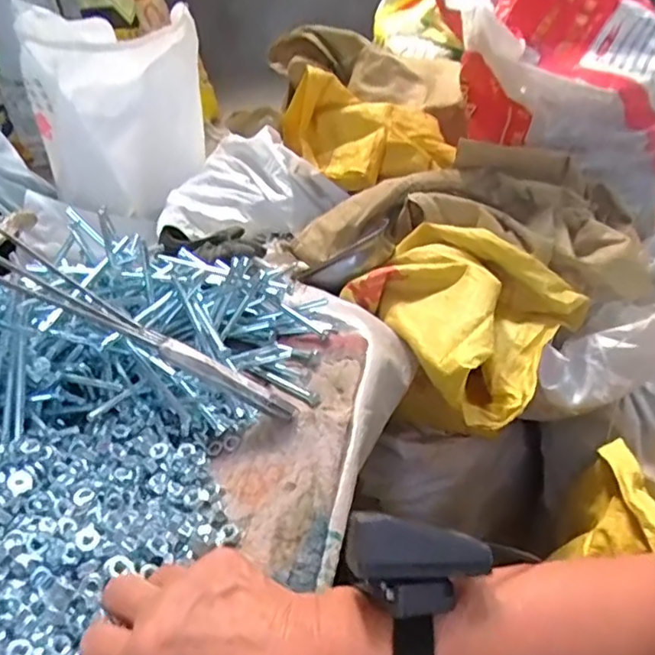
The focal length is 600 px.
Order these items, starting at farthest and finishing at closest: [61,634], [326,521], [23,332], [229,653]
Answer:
[23,332]
[326,521]
[61,634]
[229,653]

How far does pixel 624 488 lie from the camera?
56.0 cm

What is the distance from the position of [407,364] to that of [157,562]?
296 mm

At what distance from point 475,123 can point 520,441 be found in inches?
17.32

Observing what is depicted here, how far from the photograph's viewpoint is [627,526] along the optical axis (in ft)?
1.802

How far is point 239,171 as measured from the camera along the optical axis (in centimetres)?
93.9

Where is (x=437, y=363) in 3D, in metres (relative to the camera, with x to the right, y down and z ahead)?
(0.100, 0.033, 0.544)

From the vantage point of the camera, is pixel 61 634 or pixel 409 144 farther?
pixel 409 144

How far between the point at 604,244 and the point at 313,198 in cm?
39.8

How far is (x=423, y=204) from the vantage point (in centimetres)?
70.5

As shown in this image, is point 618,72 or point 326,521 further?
point 618,72

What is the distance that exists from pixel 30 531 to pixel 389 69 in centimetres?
84.3

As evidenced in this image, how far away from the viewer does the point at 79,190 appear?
48.60 inches

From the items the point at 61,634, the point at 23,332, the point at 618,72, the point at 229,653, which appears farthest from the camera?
the point at 618,72

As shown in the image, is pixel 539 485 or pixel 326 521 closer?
pixel 326 521

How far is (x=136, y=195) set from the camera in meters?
1.190

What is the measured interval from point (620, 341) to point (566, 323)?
0.059 m

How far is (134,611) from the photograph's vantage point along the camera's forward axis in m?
0.320

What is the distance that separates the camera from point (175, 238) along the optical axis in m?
0.633

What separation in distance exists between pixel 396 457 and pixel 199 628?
442mm

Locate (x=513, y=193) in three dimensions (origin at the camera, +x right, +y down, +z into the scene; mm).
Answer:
(228, -164, 726)

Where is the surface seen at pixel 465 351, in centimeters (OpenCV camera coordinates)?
(12.5, 2.1, 54.5)

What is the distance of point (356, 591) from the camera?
1.046 feet
